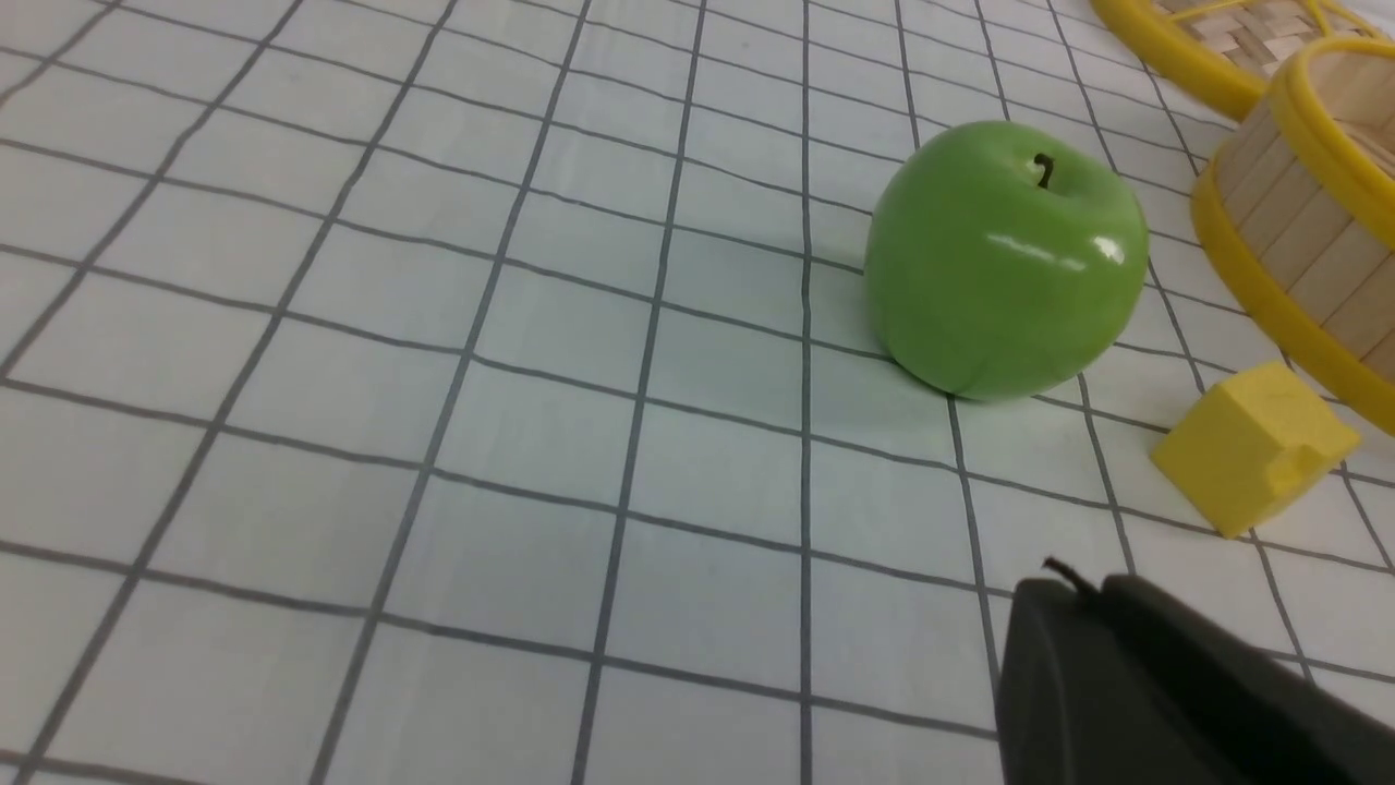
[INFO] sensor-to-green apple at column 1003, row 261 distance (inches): 10.4
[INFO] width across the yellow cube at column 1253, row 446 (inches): 1.9
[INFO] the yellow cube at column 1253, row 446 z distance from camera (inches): 11.3
